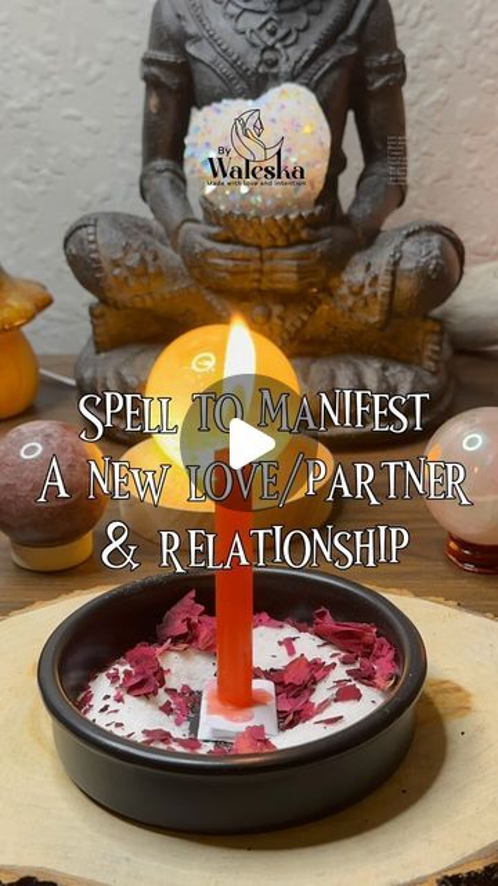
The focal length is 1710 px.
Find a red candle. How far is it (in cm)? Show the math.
Pixel: (234, 594)
Edges: (226, 450), (237, 705)
Apparent size = √((237 - 226)² + (705 - 450)²) = 255 px
Actual size ≈ 8.6 cm
Depth = focal length × actual size / apparent size = 1710 × 8.6 / 255 = 57.7 cm
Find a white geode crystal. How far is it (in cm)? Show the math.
Pixel: (260, 152)
Edges: (186, 166), (331, 137)
Apparent size = √((331 - 186)² + (166 - 137)²) = 148 px
Actual size ≈ 8.1 cm
Depth = focal length × actual size / apparent size = 1710 × 8.1 / 148 = 93.6 cm
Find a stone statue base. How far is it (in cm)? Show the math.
Pixel: (309, 375)
Edges: (76, 373), (450, 392)
Apparent size = √((450 - 76)² + (392 - 373)²) = 374 px
Actual size ≈ 21.2 cm
Depth = focal length × actual size / apparent size = 1710 × 21.2 / 374 = 96.9 cm
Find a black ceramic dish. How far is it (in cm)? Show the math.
Pixel: (241, 774)
Edges: (50, 713), (412, 719)
Apparent size = √((412 - 50)² + (719 - 713)²) = 362 px
Actual size ≈ 12.1 cm
Depth = focal length × actual size / apparent size = 1710 × 12.1 / 362 = 57.2 cm
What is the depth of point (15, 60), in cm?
111.2
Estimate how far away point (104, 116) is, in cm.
111.8
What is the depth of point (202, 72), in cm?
96.5
